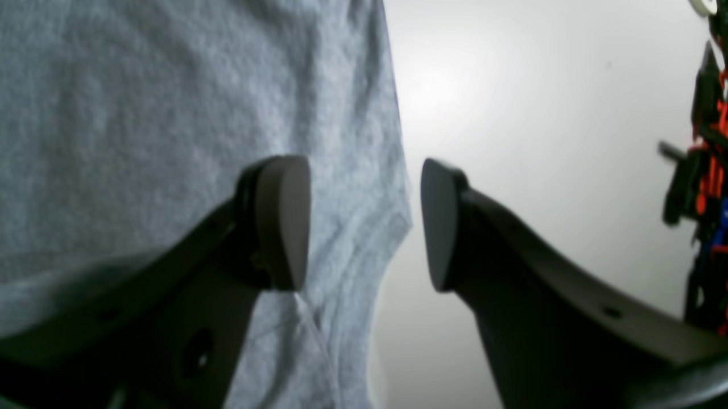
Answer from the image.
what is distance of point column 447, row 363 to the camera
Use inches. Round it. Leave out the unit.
10
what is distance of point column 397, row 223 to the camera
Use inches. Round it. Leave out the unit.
9
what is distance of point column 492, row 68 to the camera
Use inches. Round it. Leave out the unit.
10
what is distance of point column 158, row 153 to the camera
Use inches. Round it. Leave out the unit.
7
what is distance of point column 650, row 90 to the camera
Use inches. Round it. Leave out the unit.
14
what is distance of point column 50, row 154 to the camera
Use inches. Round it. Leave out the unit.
6
